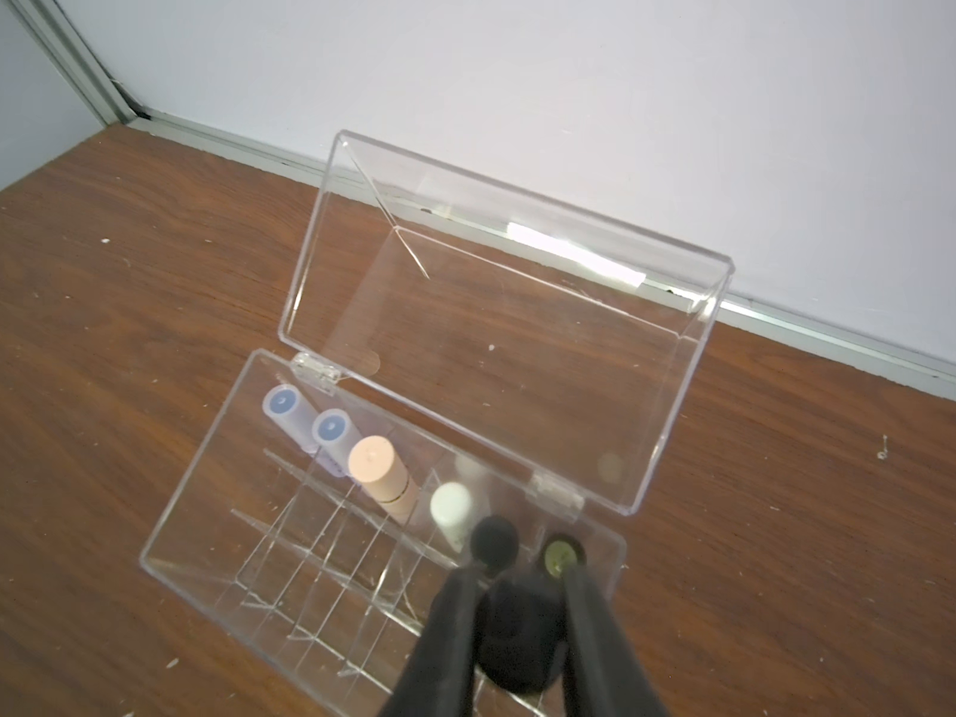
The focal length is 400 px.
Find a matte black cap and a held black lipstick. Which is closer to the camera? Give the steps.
Matte black cap: pixel (495, 536), depth ≈ 17.0 cm
Held black lipstick: pixel (521, 634), depth ≈ 8.7 cm
Comparison: 8.7 < 17.0
Closer: held black lipstick
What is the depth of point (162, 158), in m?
0.453
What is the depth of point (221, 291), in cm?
35.2
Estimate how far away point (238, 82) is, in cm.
39.5
